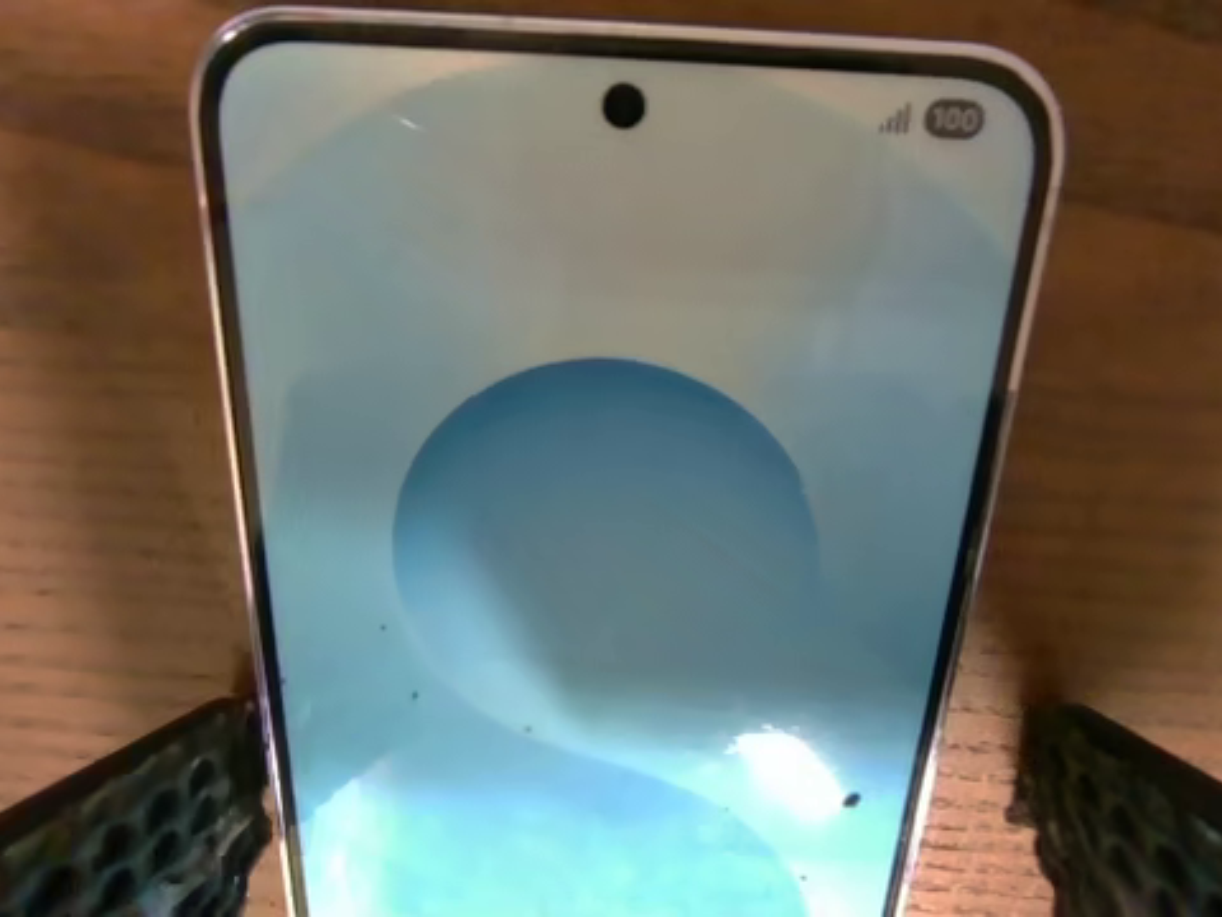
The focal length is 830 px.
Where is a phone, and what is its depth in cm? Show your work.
Location: (622, 258)
Opposite edges: (235, 463), (996, 463)
Size in the image = 996 − 235 = 761 px
Real size ≈ 7.2 cm
Depth = focal length × real size / size in the image = 830 × 7.2 / 761 = 7.9 cm
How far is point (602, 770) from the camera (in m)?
0.088
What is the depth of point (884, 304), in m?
0.073
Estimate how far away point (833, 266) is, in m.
0.072
